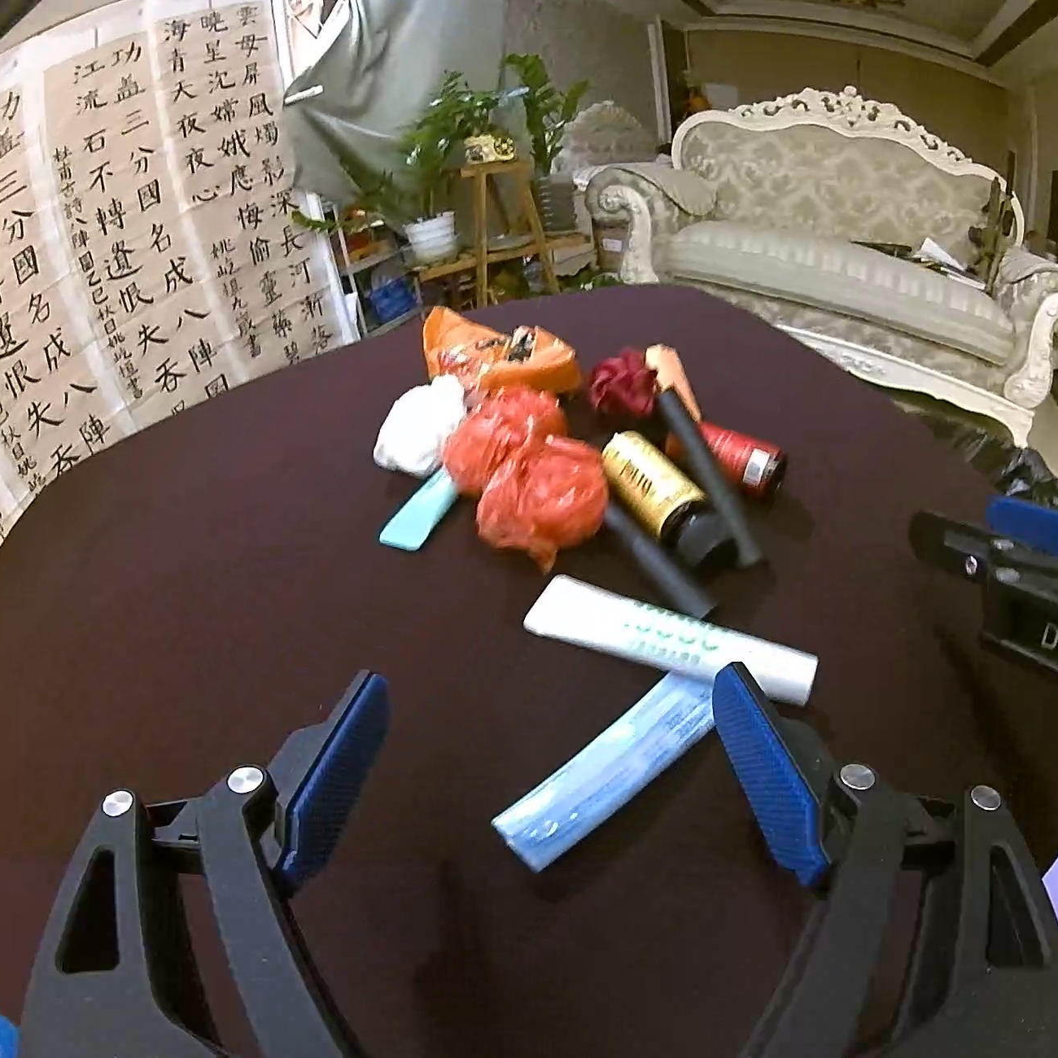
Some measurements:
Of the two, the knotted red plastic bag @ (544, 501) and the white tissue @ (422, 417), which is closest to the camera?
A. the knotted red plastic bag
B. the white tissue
A
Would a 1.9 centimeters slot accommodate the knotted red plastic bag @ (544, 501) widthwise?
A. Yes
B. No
B
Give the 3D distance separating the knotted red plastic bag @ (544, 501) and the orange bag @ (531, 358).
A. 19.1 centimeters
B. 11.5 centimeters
B
